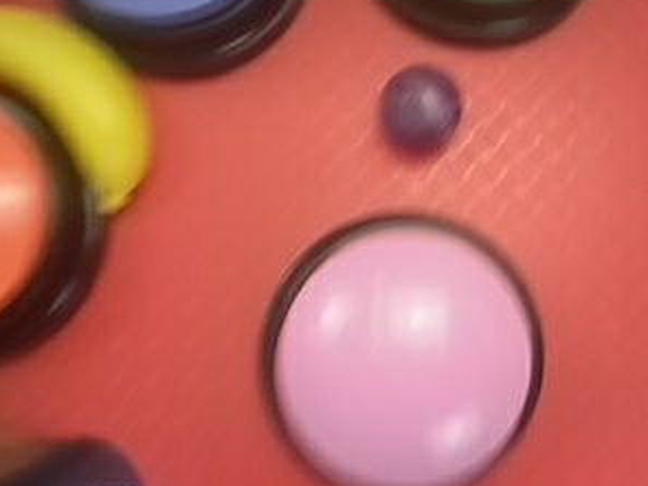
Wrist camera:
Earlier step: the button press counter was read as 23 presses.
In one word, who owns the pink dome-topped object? Unknown
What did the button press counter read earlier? 23 presses
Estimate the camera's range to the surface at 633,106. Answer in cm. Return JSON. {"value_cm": 23.6}
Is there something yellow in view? Yes, there is.
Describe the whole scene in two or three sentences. Several round, dome-topped objects with dark rims sit on a red surface, with a pink one in front and parts of others at the edges. A small dark purple ball lies on the surface, and a curved yellow object that looks like a banana is at the left. The picture is somewhat blurry.
